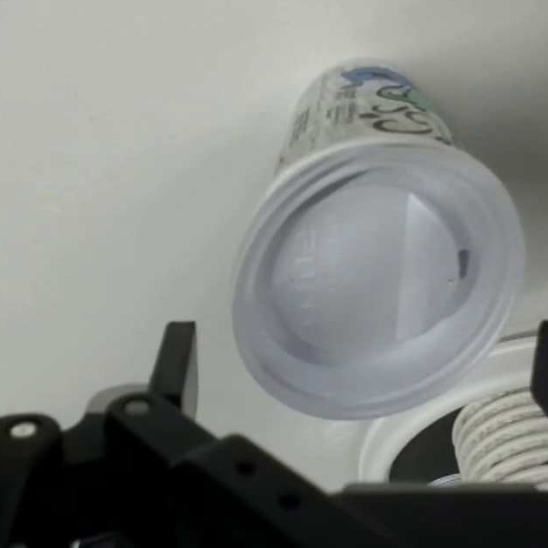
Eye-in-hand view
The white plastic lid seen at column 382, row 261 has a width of 0.088 m.
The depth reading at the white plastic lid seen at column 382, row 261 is 0.199 m.
